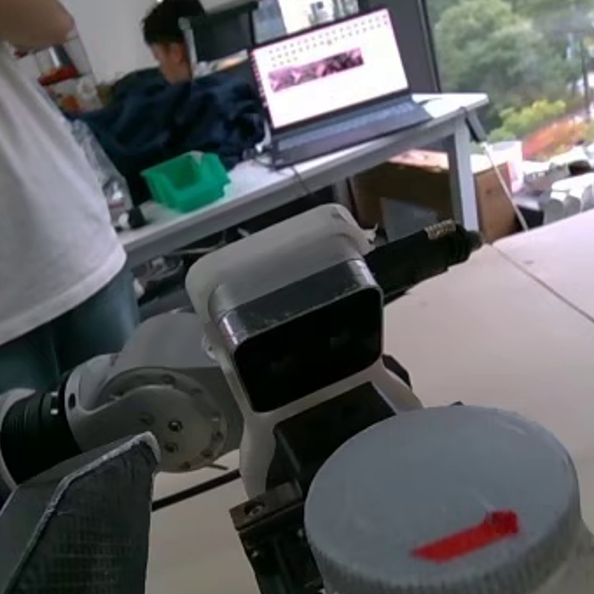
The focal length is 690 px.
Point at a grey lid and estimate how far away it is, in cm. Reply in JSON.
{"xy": [413, 505], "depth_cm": 9.9}
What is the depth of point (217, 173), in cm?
125.2
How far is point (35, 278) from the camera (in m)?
0.888
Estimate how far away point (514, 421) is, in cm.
11.0
